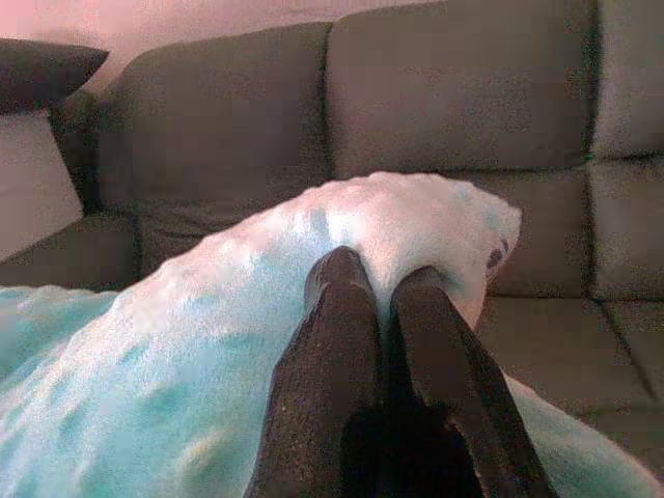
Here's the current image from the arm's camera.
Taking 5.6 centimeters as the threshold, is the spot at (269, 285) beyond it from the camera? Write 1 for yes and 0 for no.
1
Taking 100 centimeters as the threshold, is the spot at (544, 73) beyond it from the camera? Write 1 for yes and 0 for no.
0
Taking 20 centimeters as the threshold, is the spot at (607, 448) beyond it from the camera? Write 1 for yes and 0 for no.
0
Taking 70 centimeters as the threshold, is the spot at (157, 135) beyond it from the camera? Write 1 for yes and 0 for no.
1
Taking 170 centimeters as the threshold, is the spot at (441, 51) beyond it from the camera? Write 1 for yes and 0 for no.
0
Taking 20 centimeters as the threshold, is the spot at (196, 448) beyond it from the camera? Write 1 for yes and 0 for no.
0
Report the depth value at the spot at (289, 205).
Roughly 14.7 centimeters.
